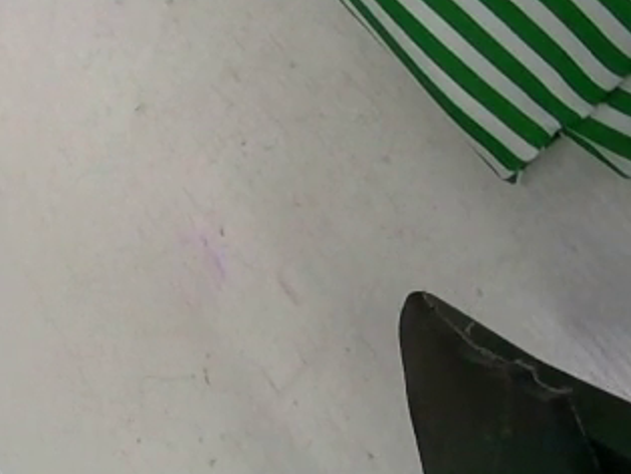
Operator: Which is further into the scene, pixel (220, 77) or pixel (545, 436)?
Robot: Pixel (220, 77)
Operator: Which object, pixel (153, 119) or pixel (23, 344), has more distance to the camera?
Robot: Pixel (23, 344)
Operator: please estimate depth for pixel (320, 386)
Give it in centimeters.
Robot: 27.4cm
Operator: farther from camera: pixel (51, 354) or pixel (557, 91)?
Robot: Pixel (51, 354)
